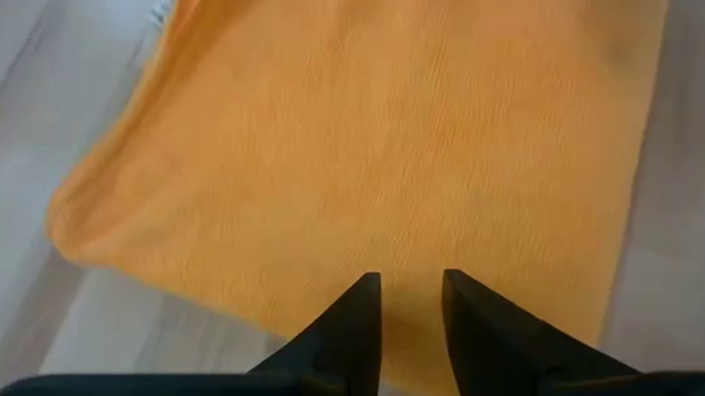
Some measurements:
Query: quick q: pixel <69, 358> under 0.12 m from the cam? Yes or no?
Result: No.
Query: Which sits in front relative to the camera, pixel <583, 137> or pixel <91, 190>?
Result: Pixel <583, 137>.
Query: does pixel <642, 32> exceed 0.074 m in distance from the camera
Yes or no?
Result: Yes.
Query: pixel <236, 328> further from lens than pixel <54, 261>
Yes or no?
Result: No.
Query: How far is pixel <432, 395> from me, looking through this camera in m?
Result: About 0.115 m.
